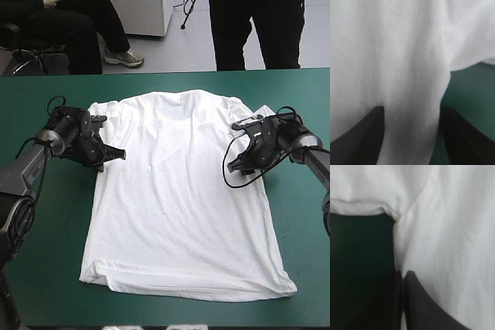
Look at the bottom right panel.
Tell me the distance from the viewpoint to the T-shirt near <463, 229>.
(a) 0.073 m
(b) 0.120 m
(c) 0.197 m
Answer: b
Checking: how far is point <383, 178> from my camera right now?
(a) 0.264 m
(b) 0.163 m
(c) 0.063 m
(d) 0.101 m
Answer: d
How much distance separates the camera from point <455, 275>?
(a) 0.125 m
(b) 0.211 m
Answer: a
